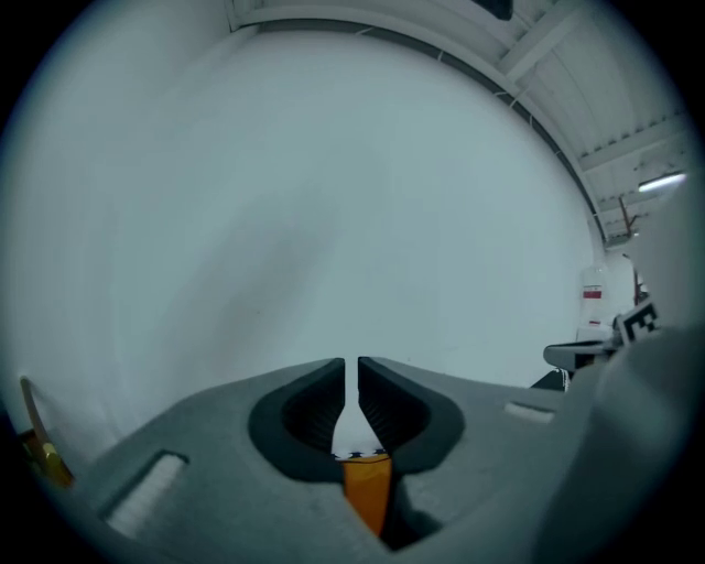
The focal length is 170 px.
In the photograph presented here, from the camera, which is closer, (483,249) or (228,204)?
(228,204)

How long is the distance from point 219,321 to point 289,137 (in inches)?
19.58

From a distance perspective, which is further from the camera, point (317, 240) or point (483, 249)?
point (483, 249)

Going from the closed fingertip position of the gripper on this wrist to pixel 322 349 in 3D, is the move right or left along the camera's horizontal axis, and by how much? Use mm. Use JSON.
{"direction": "left", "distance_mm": 73}

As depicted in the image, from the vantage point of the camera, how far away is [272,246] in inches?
13.23

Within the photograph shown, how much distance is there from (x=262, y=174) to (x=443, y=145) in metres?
0.582

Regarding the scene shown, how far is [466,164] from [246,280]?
2.520 feet

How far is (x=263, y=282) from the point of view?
0.329 meters

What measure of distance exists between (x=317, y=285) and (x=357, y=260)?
0.103 m

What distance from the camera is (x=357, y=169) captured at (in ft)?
1.247

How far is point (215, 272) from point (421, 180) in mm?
576

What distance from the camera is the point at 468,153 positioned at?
0.465 metres

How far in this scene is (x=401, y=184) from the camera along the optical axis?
0.398m

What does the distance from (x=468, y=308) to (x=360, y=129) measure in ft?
1.996

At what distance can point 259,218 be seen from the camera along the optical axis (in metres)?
0.334

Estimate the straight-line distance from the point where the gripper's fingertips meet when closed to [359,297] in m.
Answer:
0.252

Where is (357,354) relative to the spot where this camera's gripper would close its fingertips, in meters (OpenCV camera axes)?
(0.004, 0.117, 0.243)

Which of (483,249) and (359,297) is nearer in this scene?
(359,297)

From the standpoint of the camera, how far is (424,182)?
412 mm

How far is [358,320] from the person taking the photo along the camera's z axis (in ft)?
1.174

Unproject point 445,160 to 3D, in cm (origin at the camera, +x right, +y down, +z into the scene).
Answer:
(30.8, -38.9, 43.7)

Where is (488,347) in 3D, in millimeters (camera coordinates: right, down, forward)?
(435, 222, 420)

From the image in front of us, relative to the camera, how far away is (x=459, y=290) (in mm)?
409

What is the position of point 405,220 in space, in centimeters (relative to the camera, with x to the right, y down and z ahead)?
(13.4, -14.4, 39.2)

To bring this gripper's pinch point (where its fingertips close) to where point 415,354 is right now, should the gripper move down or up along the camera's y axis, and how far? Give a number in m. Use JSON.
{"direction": "down", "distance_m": 0.135}
